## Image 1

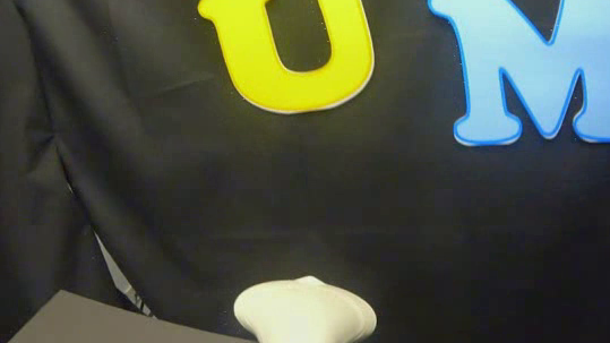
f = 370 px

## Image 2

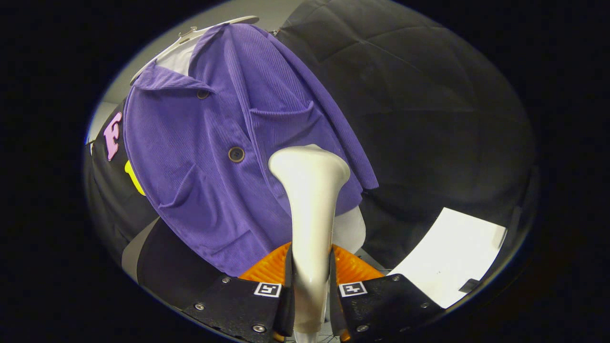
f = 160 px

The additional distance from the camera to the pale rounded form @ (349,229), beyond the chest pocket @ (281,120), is 6 centimeters.
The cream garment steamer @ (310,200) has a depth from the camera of 12 centimeters.
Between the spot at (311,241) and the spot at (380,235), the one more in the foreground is the spot at (311,241).
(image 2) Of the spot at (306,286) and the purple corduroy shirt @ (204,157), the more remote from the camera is the purple corduroy shirt @ (204,157).
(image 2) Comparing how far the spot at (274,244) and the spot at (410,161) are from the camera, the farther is the spot at (410,161).
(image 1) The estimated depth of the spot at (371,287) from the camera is 73 centimeters.
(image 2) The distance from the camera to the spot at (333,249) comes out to 12 centimeters.
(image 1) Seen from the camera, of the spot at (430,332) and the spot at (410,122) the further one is the spot at (430,332).
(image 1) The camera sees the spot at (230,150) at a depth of 72 centimeters.
